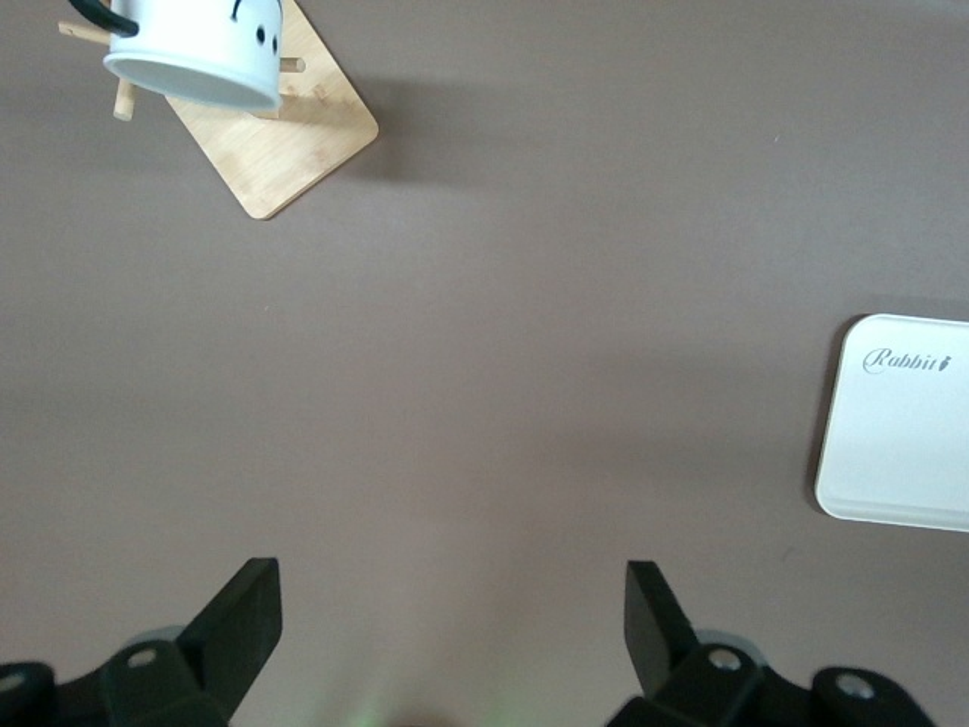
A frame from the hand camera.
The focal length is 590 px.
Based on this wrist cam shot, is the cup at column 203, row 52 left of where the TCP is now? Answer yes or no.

yes

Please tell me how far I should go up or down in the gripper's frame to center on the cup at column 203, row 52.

21.8 cm up

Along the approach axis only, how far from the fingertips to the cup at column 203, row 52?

16.5 cm

